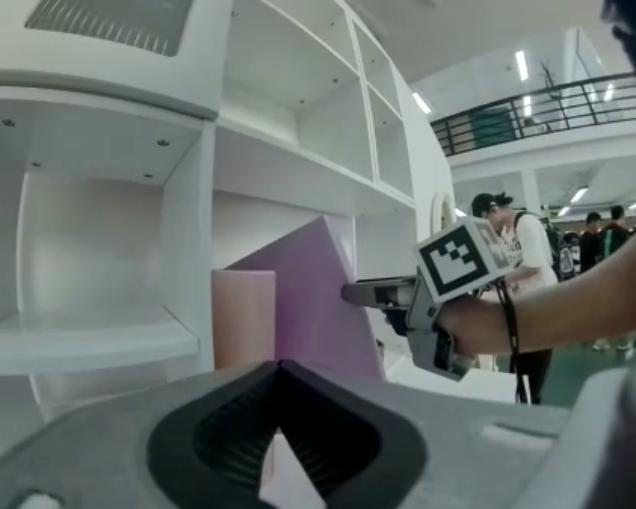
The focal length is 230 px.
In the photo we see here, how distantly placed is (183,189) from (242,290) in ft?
0.496

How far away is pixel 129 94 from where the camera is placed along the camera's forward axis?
0.476 feet

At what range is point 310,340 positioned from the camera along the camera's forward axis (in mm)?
342

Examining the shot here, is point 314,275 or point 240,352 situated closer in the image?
point 240,352

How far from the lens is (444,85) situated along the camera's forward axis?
3865mm

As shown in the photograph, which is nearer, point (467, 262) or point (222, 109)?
point (467, 262)

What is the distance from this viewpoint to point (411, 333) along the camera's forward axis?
0.249 meters

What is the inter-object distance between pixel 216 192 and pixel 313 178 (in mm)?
240

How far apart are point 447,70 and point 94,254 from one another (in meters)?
6.038

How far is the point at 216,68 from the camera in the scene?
0.209 meters

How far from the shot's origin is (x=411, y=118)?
5.157ft

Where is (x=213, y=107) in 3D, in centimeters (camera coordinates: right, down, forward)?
(-11.1, -16.5, 20.9)

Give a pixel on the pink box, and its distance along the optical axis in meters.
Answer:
[245,319], 0.246 meters

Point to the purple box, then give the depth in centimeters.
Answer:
(322, 296), 34.1 centimeters

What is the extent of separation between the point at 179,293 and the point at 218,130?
216 millimetres

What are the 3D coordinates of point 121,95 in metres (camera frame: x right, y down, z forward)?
(-0.182, -0.156, 0.141)

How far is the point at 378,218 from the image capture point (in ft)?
2.759

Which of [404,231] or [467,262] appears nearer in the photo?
[467,262]

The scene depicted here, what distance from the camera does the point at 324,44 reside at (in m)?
0.410
